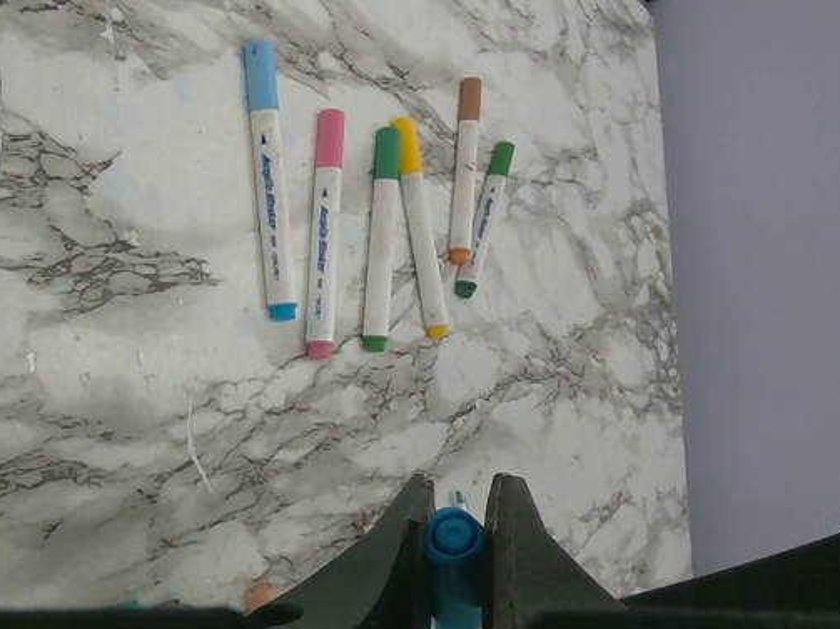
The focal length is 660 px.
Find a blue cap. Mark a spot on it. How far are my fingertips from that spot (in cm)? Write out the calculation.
Where the fingertips would meet: pixel (465, 490), depth ~ 14.9 cm
Blue cap: pixel (263, 95), depth ~ 28.7 cm
Forward = object depth - fingertip depth = 28.7 - 14.9 = 13.8 cm
Right of the fingertips ~ -9.6 cm
Down from the fingertips ~ -15.7 cm
Total distance = sqrt(forward**2 + right**2 + down**2) = sqrt(13.8**2 + (-9.6)**2 + (-15.7)**2) = 23.0 cm
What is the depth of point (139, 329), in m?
0.247
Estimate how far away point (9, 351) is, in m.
0.213
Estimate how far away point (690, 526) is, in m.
0.759
